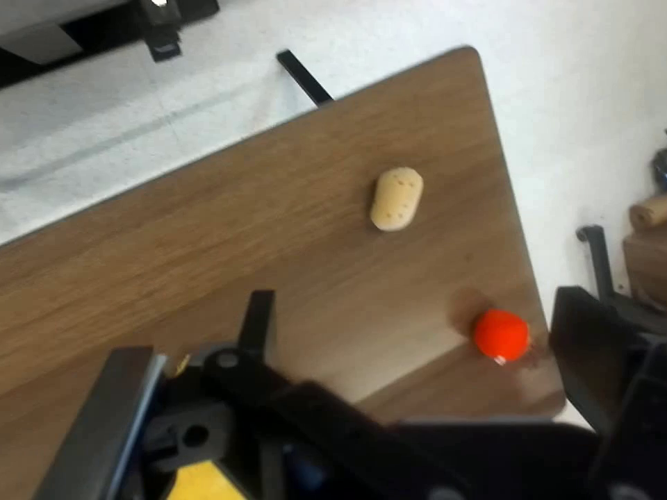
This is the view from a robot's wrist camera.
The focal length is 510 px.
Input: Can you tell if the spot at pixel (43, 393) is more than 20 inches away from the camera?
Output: No
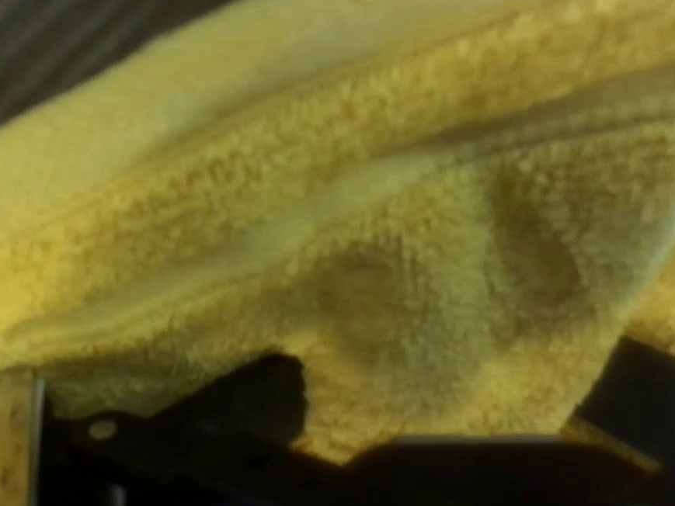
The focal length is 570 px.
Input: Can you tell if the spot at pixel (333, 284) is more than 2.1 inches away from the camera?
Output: Yes
